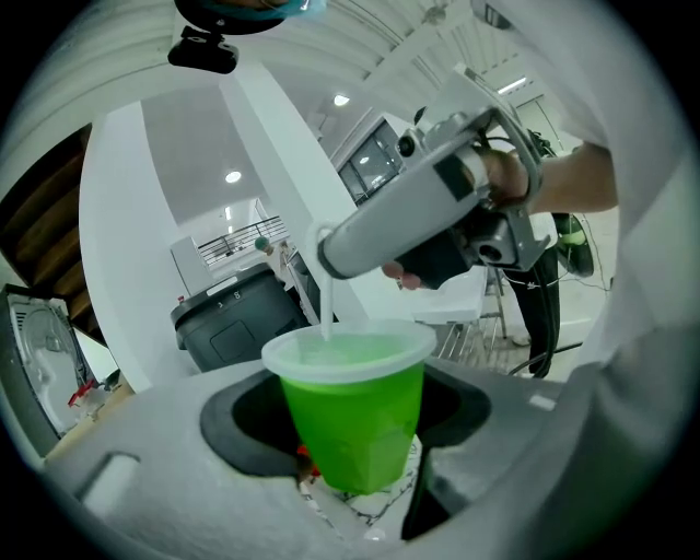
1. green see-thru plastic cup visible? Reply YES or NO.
YES
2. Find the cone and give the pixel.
not in the image
